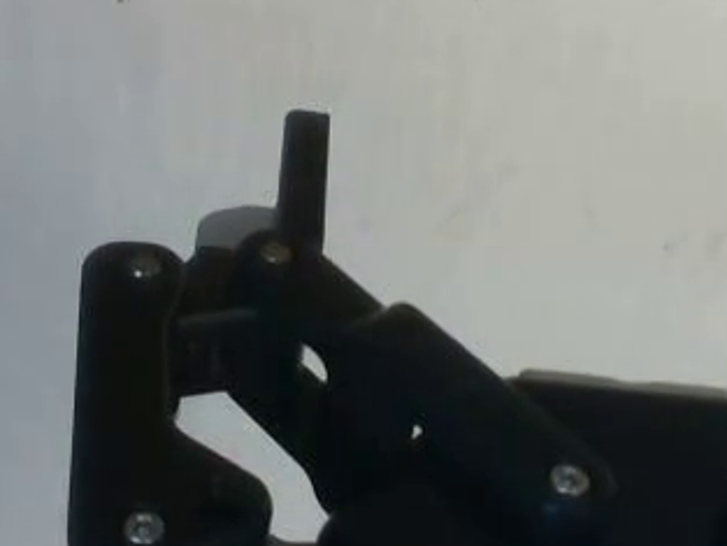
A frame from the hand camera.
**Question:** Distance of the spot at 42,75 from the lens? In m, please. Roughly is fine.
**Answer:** Approx. 0.49 m.

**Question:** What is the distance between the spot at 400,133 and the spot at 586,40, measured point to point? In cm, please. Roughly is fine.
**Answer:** Approx. 7 cm.

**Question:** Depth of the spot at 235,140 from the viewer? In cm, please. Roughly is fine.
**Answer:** Approx. 50 cm.

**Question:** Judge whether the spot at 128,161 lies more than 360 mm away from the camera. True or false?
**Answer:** True.

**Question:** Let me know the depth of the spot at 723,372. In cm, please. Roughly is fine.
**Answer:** Approx. 56 cm.

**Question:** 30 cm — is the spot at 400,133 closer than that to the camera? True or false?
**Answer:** False.

